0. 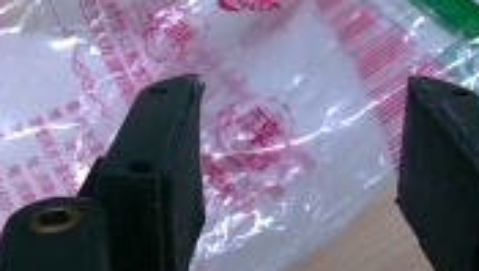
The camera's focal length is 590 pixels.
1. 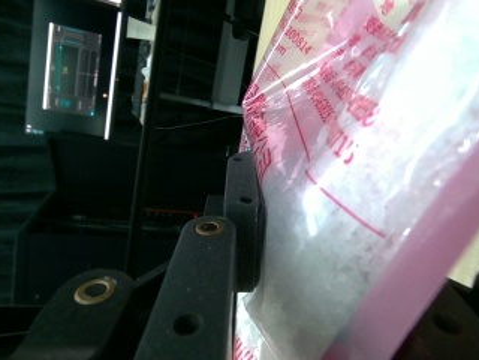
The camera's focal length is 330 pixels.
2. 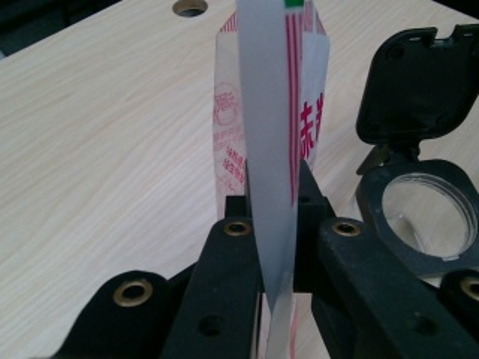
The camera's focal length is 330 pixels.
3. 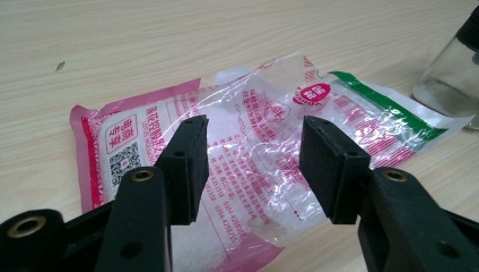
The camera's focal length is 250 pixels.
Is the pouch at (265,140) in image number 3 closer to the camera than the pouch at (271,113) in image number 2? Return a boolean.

False

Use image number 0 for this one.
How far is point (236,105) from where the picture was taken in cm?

15.2 cm.

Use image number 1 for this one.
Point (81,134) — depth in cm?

152.7 cm.

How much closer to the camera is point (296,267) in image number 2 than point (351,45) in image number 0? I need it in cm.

7.0 cm.

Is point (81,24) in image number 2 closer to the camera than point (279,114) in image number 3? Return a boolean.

False

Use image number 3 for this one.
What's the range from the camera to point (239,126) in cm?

16.2 cm.

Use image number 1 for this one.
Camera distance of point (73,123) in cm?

150.8 cm.

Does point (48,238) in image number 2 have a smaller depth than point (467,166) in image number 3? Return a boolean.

False

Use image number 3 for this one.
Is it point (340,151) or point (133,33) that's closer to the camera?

Point (340,151).

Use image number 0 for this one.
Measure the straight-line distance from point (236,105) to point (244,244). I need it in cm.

3.6 cm.

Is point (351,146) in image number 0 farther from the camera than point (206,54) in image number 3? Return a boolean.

False

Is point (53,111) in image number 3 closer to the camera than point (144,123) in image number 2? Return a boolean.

True

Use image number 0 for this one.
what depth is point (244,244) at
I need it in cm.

13.7 cm.

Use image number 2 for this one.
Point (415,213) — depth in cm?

26.8 cm.

